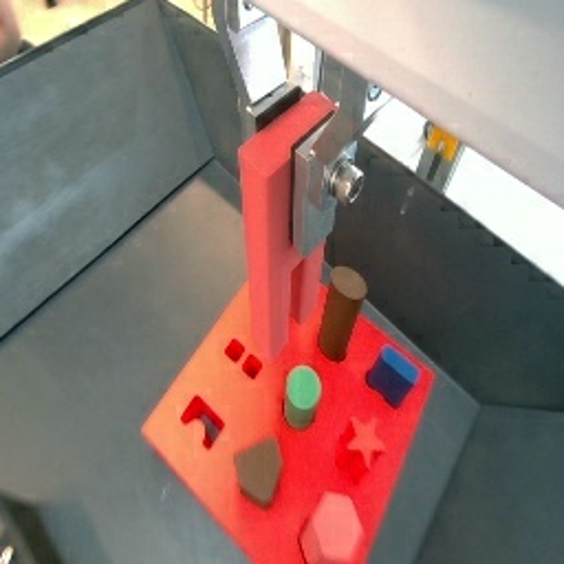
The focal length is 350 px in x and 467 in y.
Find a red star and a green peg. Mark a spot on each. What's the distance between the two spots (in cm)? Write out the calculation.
Red star: at (364, 441), depth ≈ 30.6 cm
Green peg: at (302, 395), depth ≈ 32.3 cm
Gap across the image ≈ 6.0 cm
Depth gap = 32.3 − 30.6 = 1.7 cm
Total distance = √(gap across the image² + depth gap²) = √(6.0² + 1.7²) = 6.2 cm
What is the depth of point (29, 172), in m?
0.450
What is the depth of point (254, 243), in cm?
14.1
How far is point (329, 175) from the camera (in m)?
0.113
